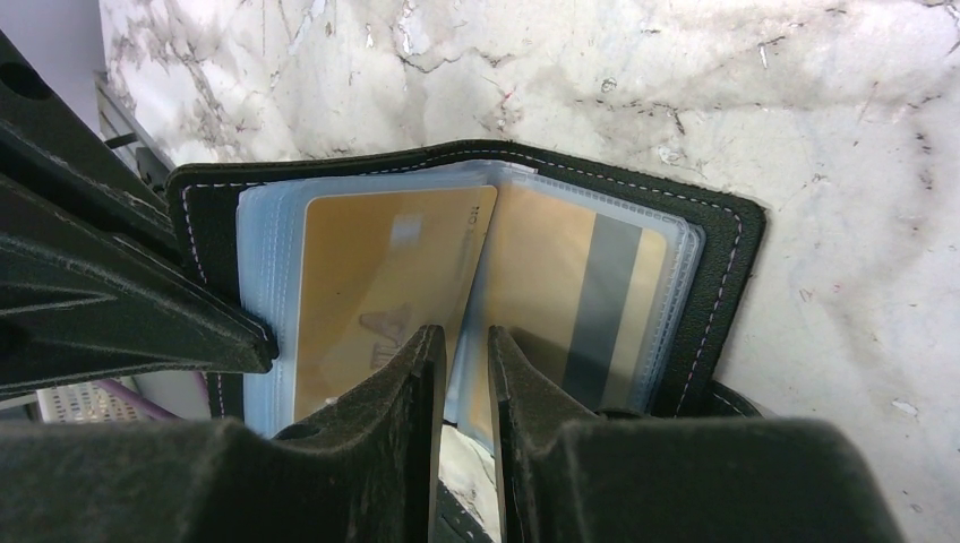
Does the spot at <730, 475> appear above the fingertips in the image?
no
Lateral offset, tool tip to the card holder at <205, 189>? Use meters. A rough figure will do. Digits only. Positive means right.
-0.06
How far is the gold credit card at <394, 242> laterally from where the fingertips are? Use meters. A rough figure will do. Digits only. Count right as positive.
-0.02
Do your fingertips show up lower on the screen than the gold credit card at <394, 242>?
yes
